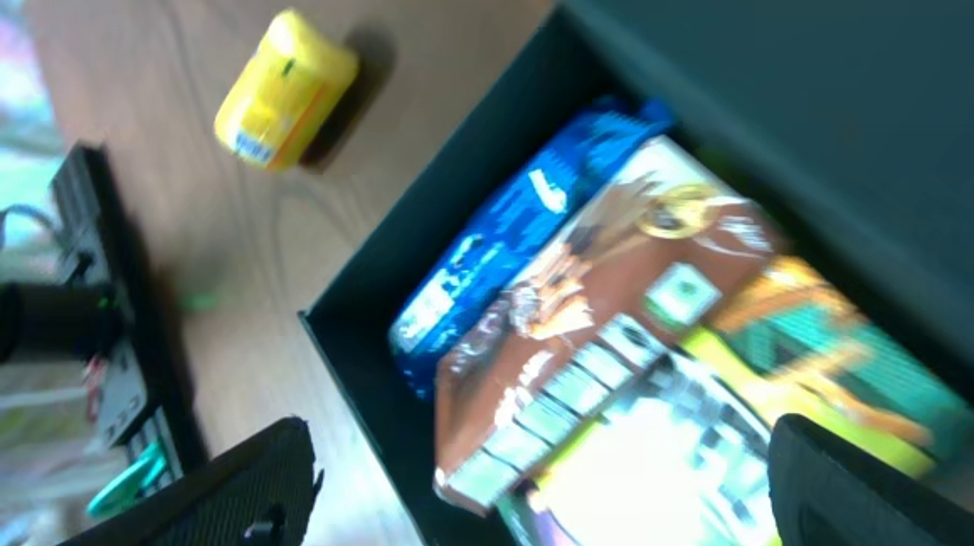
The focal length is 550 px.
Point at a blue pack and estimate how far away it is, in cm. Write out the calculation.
Location: (517, 220)
Endpoints: (398, 366), (623, 111)
Size in pixels = sqrt((623 - 398)**2 + (366 - 111)**2) = 340 px
Actual size ~ 16.0 cm
Distance from the camera = focal length * actual size / size in pixels = 550 * 16.0 / 340 = 25.9 cm
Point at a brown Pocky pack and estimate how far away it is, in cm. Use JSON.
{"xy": [666, 244], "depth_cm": 18.0}
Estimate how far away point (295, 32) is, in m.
0.334
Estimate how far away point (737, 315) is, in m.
0.179
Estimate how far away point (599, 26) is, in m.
0.192
